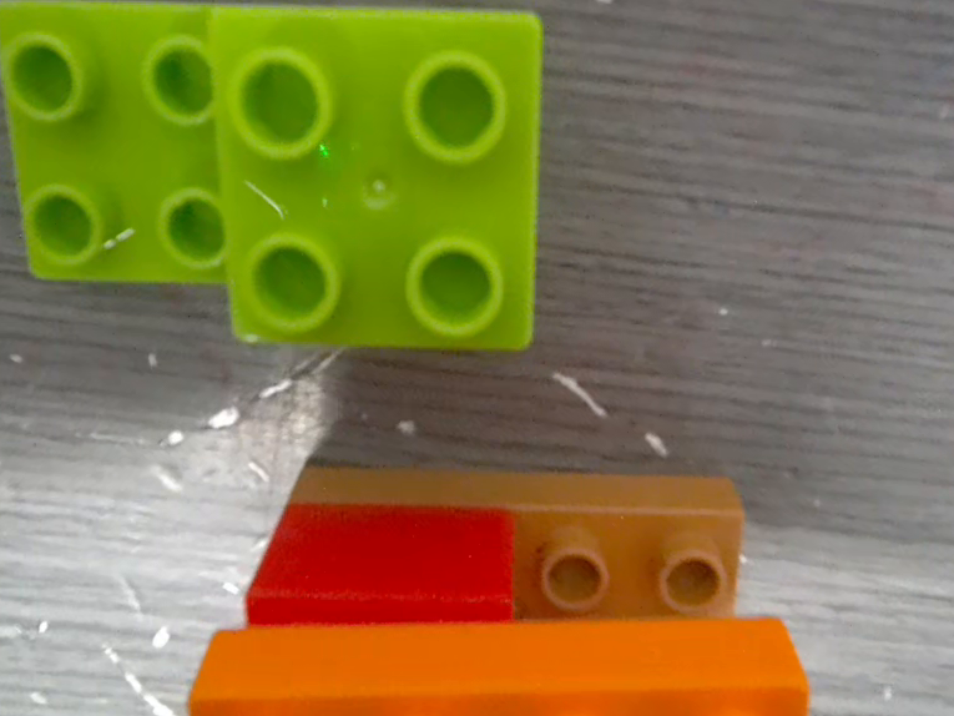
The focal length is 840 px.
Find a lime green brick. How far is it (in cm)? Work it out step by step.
Pixel: (380, 115)
Endpoints: (220, 174), (536, 182)
Size in the image = sqrt((536 - 220)^2 + (182 - 174)^2) = 316 px
True size ≈ 2.9 cm
Depth = focal length * true size / size in the image = 840 * 2.9 / 316 = 7.7 cm
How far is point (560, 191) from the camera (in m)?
0.11
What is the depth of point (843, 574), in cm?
12.4
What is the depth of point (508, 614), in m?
0.10
